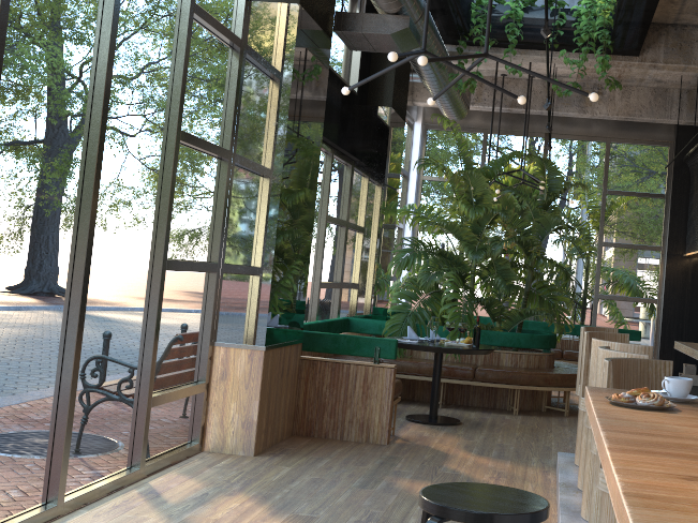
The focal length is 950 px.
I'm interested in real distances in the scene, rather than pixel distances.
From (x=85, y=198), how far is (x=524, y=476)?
3676 millimetres

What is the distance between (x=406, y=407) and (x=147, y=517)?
16.6ft

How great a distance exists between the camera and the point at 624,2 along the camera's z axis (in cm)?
843

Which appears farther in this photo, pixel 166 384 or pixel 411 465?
pixel 411 465

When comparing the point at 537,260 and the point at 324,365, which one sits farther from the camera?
the point at 537,260

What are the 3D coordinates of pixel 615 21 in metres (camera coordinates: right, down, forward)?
(2.62, -2.36, 9.07)

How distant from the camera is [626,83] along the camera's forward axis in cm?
1341

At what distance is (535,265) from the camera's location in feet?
36.4

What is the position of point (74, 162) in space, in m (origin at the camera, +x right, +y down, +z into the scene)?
(-1.37, -0.50, 4.99)

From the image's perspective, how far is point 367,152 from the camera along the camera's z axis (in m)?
10.9

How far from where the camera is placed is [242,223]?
7.01 metres

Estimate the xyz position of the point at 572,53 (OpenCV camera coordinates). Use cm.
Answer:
(250, -235, 1046)

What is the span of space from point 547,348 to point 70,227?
675cm

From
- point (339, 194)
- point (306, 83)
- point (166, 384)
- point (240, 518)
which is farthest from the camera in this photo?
point (339, 194)

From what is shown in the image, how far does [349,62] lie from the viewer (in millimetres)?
10232

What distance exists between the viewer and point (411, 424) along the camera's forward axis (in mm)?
8869

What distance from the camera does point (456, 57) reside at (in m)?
5.85

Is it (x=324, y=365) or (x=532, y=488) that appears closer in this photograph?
(x=532, y=488)

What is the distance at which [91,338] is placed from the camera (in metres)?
5.36

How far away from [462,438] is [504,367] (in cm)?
216

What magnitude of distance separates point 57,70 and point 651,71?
969 cm

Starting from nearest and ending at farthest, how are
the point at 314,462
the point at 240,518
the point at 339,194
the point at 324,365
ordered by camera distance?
the point at 240,518 < the point at 314,462 < the point at 324,365 < the point at 339,194

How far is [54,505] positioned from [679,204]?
11213mm
